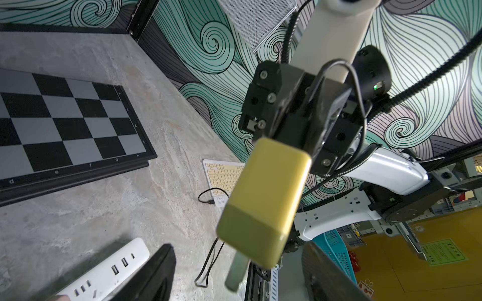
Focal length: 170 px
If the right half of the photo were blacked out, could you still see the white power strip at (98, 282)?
Yes.
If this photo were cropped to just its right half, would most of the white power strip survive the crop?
No.
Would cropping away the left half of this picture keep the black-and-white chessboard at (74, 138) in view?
No.
